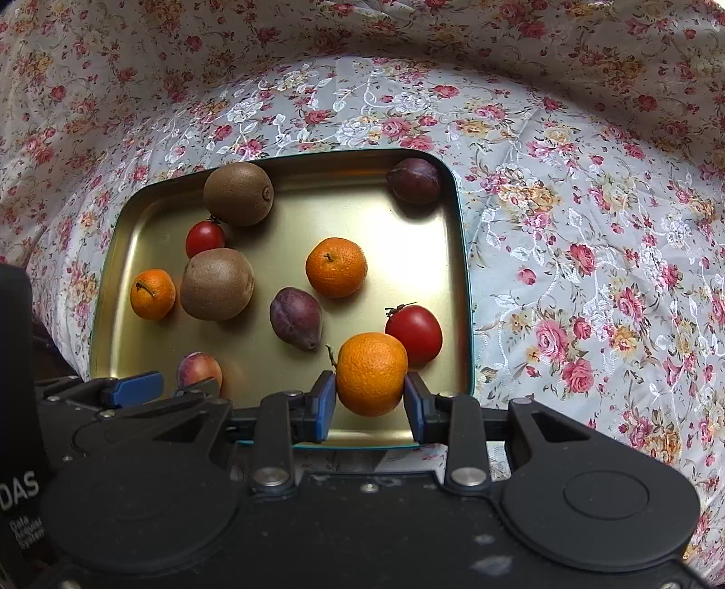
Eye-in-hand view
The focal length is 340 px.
Prompt: Can you confirm whether the orange near (335,267) is narrower than 80 millimeters?
Response: yes

Prompt: To get to the orange near (335,267), must the floral cloth near (577,121) move right or left in the picture?
Response: left

Prompt: Assess: is the plum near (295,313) narrow enough for a finger spread of 80 millimeters?
Response: yes

Prompt: In screen terms, is the floral cloth near (577,121) up or down from the plum?
Response: up

Prompt: In the image, going from the floral cloth near (577,121) to the orange near (335,267), is the direction up or down?
Response: down

Prompt: Which way across the photo must the tomato near (413,325) be dragged so that it reaches the plum? Answer right or left.
Response: left

Prompt: Image-space vertical direction needed to move the tomato near (413,325) onto the floral cloth near (577,121): up or down?
Response: up

